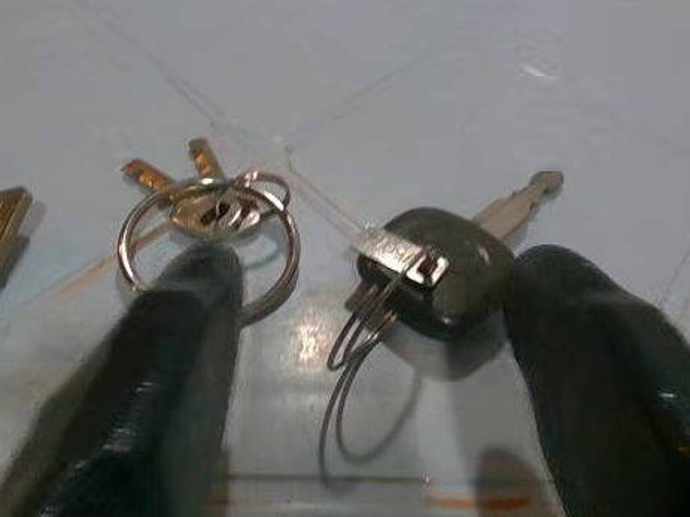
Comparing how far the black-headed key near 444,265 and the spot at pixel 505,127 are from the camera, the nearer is the black-headed key near 444,265.
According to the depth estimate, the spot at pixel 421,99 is 7.5 inches from the camera.
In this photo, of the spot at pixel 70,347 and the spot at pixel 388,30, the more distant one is the spot at pixel 388,30.
